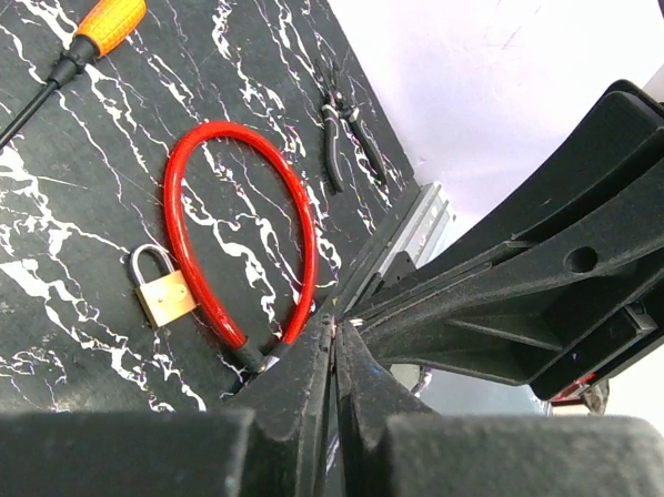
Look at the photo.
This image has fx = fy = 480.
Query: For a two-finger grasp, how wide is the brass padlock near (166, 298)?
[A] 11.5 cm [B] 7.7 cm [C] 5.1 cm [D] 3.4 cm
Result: [D] 3.4 cm
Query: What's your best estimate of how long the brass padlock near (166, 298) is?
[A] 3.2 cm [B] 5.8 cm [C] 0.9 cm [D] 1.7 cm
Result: [B] 5.8 cm
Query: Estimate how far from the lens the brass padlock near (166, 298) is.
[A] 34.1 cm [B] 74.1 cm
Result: [A] 34.1 cm
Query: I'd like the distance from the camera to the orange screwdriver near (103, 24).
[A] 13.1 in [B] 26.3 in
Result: [A] 13.1 in
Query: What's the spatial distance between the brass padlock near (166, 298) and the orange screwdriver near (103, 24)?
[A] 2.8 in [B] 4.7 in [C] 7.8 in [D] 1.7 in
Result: [C] 7.8 in
